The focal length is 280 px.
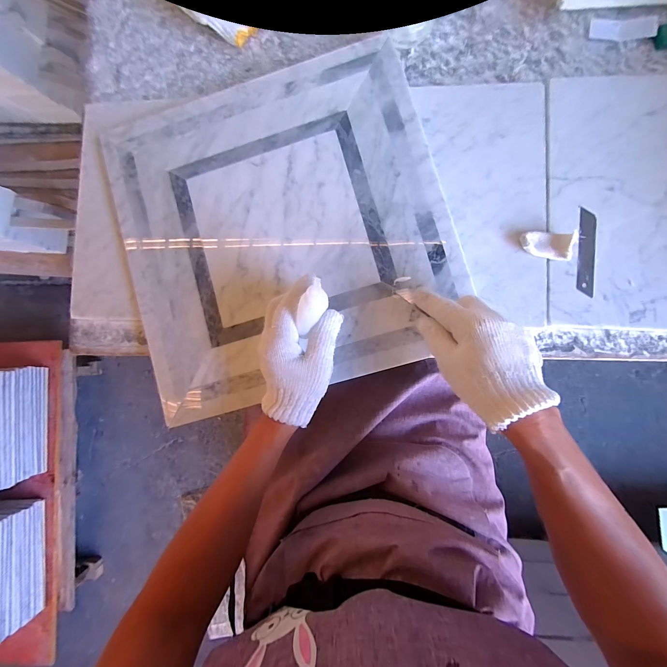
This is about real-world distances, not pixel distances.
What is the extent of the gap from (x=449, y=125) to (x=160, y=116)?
375 mm

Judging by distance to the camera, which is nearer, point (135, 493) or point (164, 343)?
point (164, 343)

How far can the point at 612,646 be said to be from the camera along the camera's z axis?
0.701 feet

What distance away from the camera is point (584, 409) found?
1.005m

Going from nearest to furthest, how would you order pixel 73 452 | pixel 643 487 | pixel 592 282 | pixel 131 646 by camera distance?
pixel 131 646, pixel 592 282, pixel 643 487, pixel 73 452

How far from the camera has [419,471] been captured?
37.0cm

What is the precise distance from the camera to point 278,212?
0.350 meters

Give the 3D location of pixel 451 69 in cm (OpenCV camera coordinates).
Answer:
(15.3, -34.2, 36.5)

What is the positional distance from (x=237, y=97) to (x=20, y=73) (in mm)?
1229

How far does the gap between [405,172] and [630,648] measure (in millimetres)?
462

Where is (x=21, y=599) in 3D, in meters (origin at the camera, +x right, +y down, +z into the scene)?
(-1.073, 0.912, 0.965)

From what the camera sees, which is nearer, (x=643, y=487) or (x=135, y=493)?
(x=643, y=487)

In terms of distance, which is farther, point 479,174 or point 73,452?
point 73,452

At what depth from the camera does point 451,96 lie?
34.8cm

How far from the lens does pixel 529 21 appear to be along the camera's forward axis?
36.0cm

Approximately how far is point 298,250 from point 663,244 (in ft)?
1.385

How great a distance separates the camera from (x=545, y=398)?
0.221m

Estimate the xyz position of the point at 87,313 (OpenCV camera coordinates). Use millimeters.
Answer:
(-334, -27, 381)

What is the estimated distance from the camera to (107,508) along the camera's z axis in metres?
1.192

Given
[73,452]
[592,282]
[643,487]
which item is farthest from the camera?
[73,452]

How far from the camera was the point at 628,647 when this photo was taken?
20.4 cm

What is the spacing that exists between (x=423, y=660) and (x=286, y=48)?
62.9cm

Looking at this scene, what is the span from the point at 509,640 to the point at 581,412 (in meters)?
1.119
